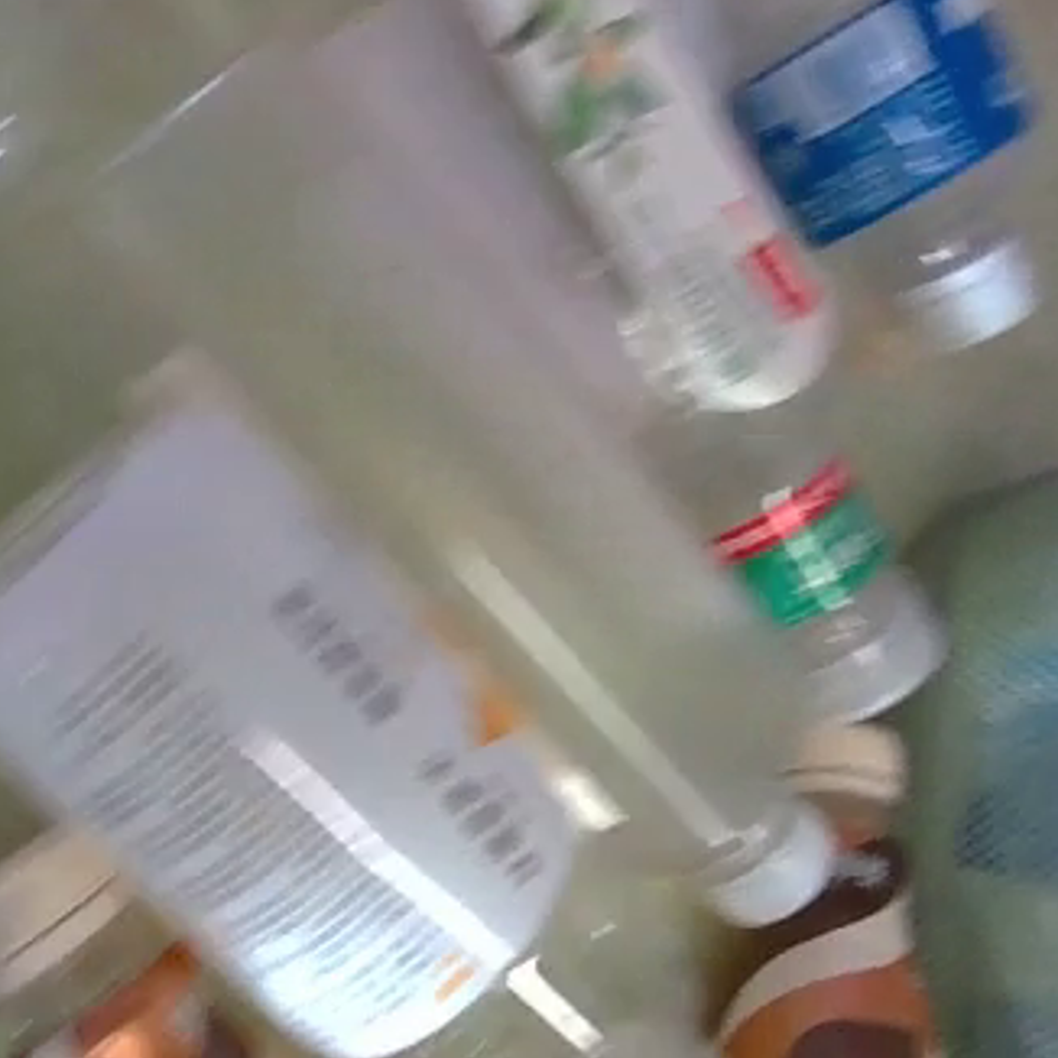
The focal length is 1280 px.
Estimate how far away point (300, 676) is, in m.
0.19
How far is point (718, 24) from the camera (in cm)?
33.2
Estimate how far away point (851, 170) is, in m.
0.31
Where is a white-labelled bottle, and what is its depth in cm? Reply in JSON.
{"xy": [180, 650], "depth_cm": 18.5}
